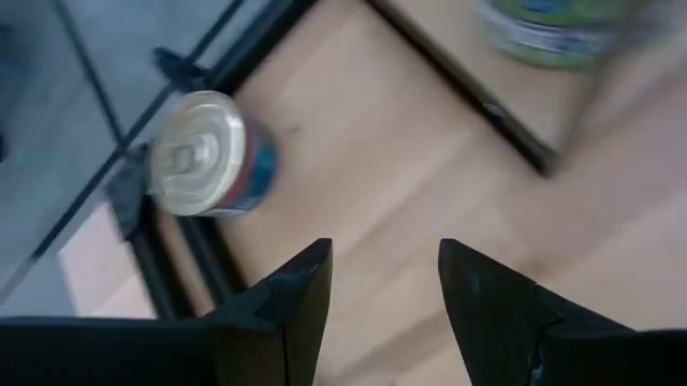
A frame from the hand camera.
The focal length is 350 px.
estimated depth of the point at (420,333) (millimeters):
197
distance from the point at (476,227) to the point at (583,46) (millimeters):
110
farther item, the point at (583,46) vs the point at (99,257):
point at (99,257)
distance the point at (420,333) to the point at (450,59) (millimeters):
155
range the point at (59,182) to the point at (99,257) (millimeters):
1932
